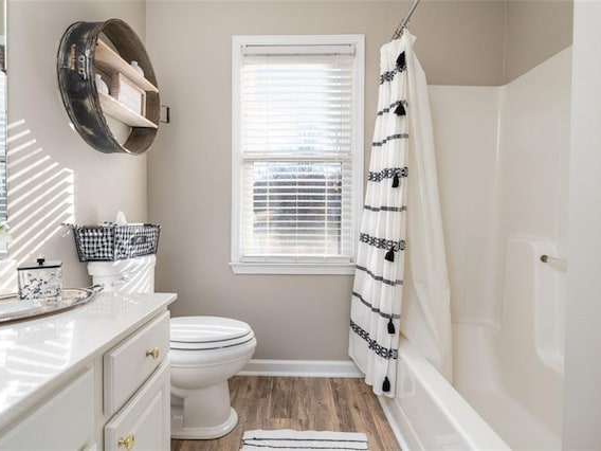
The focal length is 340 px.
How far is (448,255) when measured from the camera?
7.10 feet

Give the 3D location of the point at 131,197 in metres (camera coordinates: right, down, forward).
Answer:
(-0.98, -0.16, 1.95)

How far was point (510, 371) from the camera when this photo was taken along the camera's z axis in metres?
1.84

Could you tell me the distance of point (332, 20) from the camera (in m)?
2.13

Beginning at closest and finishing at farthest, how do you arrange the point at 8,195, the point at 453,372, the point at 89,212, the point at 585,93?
the point at 585,93
the point at 8,195
the point at 89,212
the point at 453,372

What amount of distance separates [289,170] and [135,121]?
91cm

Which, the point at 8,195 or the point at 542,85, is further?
the point at 542,85

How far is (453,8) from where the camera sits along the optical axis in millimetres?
2148

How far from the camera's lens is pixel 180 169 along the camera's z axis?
2.16 metres

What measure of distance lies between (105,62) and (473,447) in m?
2.02

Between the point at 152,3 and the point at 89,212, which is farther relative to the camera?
the point at 152,3

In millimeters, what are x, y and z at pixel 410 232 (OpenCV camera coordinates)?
(561, 35, 1774)

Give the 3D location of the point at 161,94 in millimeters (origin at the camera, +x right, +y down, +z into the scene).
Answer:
(-884, -828, 2137)

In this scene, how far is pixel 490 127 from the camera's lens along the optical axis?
2130mm

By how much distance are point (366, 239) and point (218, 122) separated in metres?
1.18

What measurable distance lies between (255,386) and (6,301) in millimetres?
1450

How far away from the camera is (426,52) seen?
2157 mm

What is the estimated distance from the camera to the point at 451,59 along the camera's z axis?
2.16 meters

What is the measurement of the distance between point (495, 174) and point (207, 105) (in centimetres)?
184

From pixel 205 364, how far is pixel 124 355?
736mm

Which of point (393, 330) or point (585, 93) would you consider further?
point (393, 330)

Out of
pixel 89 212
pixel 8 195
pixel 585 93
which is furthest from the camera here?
pixel 89 212

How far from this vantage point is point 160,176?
2162 mm
